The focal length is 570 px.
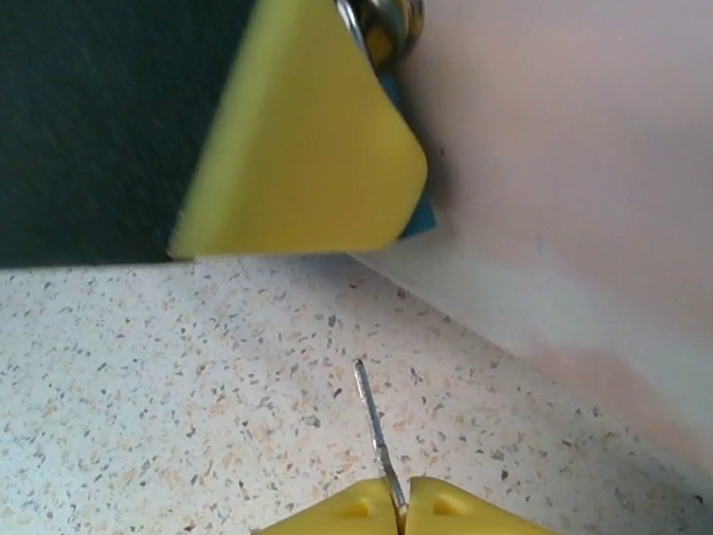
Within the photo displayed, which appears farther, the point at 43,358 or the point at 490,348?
the point at 43,358

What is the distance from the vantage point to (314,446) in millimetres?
173

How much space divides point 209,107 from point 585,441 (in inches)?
5.16

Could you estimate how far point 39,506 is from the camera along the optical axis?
192 millimetres

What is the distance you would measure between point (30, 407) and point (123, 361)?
40 mm

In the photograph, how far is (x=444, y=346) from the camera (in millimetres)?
180

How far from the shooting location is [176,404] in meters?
0.202

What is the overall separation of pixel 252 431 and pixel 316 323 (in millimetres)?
44

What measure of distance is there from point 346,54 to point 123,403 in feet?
0.594

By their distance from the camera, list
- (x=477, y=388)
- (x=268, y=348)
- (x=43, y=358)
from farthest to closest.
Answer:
1. (x=43, y=358)
2. (x=268, y=348)
3. (x=477, y=388)

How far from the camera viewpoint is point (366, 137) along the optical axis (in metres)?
0.076

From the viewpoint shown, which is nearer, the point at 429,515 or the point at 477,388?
the point at 429,515

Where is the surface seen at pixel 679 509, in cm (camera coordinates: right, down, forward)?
(7.8, 5.9, 12.8)

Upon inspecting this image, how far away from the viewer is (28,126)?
0.181 feet

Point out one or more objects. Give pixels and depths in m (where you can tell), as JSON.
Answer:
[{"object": "tin", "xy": [622, 167]}, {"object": "key", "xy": [375, 423]}, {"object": "padlock", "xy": [380, 7], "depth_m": 0.091}]

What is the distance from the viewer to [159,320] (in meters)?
0.233

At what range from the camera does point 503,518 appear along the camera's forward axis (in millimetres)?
73

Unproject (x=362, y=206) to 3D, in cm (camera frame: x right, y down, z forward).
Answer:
(0.1, -0.8, 7.9)
